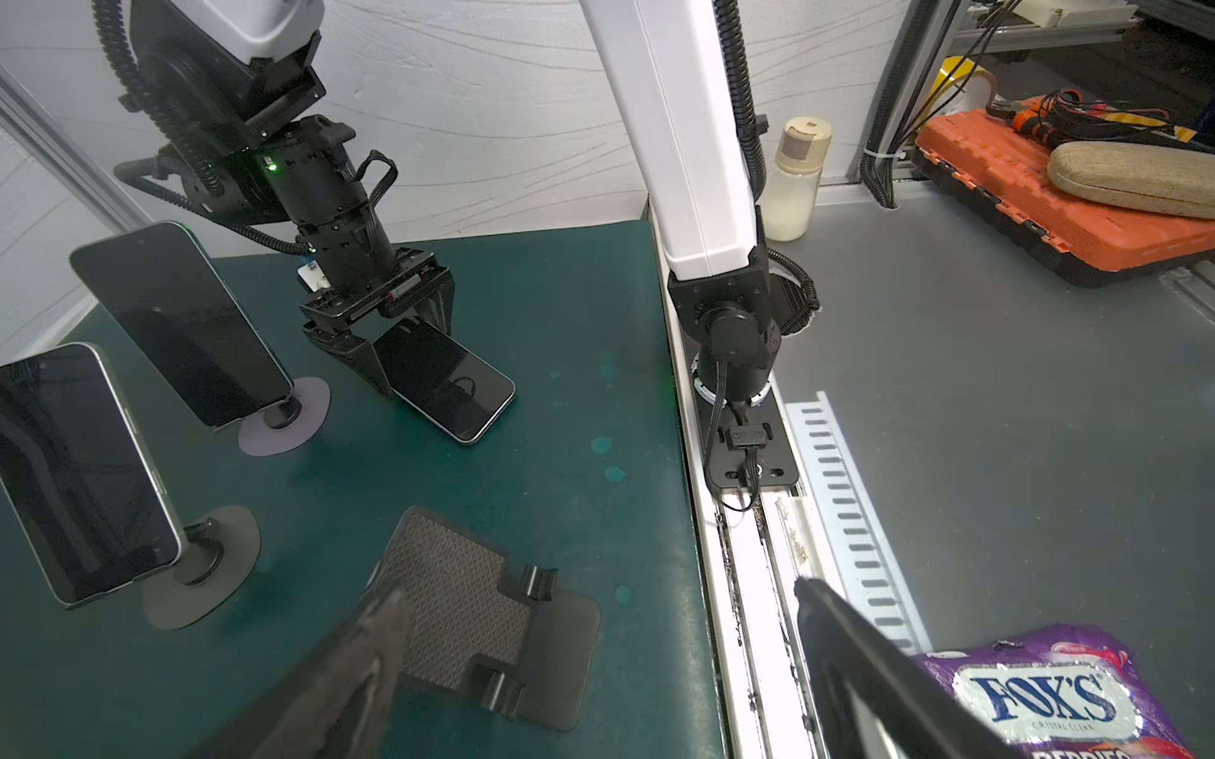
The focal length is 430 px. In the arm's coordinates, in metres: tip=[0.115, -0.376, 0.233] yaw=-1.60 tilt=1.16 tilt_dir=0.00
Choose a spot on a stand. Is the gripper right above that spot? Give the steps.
Stand: pixel (212, 567)
Going straight down, the gripper lands at: (629, 696)
Error right in the picture ≈ -0.318 m
Error up in the picture ≈ 0.078 m
Picture right, in the arm's axes = (cos(yaw), sin(yaw)) = (cos(-1.60), sin(-1.60)) = (-0.029, -1.000)
Picture up, in the arm's axes = (-sin(yaw), cos(yaw)) = (1.000, -0.029)
Move = error right × picture right + error up × picture up = -0.318 × (-0.029, -1.000) + 0.078 × (1.000, -0.029) = (0.087, 0.316) m
New position = tip + move = (0.115, -0.376) + (0.087, 0.316) = (0.202, -0.060) m
Distance to move = √(0.087² + 0.316²) = 0.328 m
Lined up (within 0.02 m)? 0.328 ≥ 0.02, so no
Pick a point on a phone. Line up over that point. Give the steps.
Phone: pixel (149, 275)
Going straight down, the gripper lands at: (629, 696)
Error right in the picture ≈ -0.328 m
Error up in the picture ≈ 0.221 m
Picture right, in the arm's axes = (cos(yaw), sin(yaw)) = (cos(-1.60), sin(-1.60)) = (-0.029, -1.000)
Picture up, in the arm's axes = (-sin(yaw), cos(yaw)) = (1.000, -0.029)
Move = error right × picture right + error up × picture up = -0.328 × (-0.029, -1.000) + 0.221 × (1.000, -0.029) = (0.231, 0.322) m
New position = tip + move = (0.115, -0.376) + (0.231, 0.322) = (0.346, -0.054) m
Distance to move = √(0.231² + 0.322²) = 0.396 m
Lined up already (within 0.02 m)? 0.396 ≥ 0.02, so no
